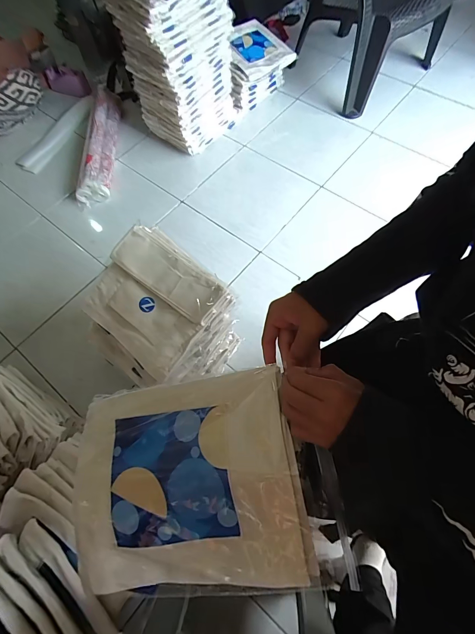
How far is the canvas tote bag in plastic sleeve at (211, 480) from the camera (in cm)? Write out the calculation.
Endpoints: (74, 482), (301, 482)
Real size ≈ 27.1 cm
Size in pixels = 301 - 74 = 227 px
Focal length ≈ 320 px
Depth = focal length · real size / size in pixels = 320 · 27.1 / 227 = 38.2 cm
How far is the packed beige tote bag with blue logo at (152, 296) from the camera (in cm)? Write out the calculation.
Endpoints: (103, 271), (224, 368)
Real size ≈ 34.9 cm
Size in pixels = √((224 - 103)² + (368 - 271)²) = 155 px
Depth = focal length · real size / size in pixels = 320 · 34.9 / 155 = 72.1 cm
